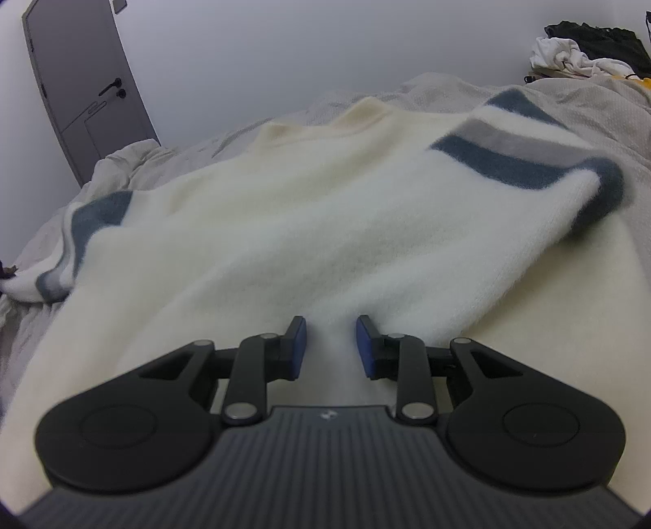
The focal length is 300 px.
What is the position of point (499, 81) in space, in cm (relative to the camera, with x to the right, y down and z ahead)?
(57.4, -60.3, 79.1)

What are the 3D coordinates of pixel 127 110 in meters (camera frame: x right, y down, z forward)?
(-1.067, -0.782, 1.192)

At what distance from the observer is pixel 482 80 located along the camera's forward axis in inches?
31.83

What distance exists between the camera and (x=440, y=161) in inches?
8.02

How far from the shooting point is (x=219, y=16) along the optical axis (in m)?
0.829

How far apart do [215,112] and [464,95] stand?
1085 mm

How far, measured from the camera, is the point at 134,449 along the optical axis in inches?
1.62

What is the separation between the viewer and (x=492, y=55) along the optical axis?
0.736 metres

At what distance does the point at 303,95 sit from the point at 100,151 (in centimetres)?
139.7

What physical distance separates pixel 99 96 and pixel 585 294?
199.9 cm

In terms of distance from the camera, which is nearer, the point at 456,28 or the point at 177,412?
the point at 177,412

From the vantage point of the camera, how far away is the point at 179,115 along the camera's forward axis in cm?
117.8

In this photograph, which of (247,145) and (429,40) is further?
(429,40)

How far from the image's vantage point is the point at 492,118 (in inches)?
8.67

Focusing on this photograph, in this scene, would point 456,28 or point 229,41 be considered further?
point 229,41

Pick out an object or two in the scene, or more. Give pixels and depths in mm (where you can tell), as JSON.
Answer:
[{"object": "pale wall", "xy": [325, 49], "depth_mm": 876}, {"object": "small grey plate", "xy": [119, 5]}, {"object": "dark lever handle", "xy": [109, 86], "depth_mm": 1099}, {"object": "grey door", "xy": [87, 87]}]

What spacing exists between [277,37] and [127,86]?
0.873 metres

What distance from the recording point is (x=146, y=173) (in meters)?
0.591
